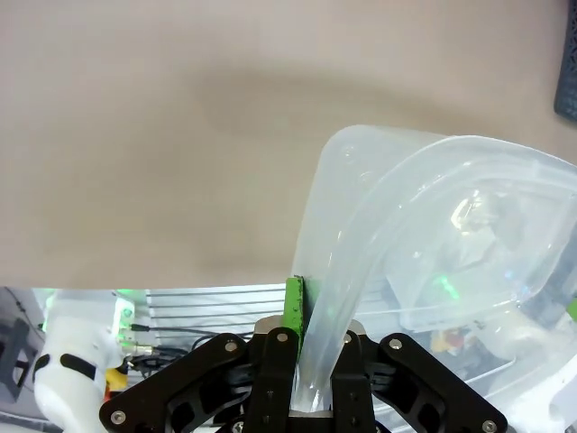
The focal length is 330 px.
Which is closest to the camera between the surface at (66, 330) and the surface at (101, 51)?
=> The surface at (101, 51).
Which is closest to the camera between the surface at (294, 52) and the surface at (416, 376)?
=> The surface at (416, 376).
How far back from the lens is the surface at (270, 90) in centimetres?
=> ~29 cm.
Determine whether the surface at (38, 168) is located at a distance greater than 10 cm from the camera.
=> Yes.
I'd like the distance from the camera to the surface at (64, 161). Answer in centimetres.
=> ~28 cm.
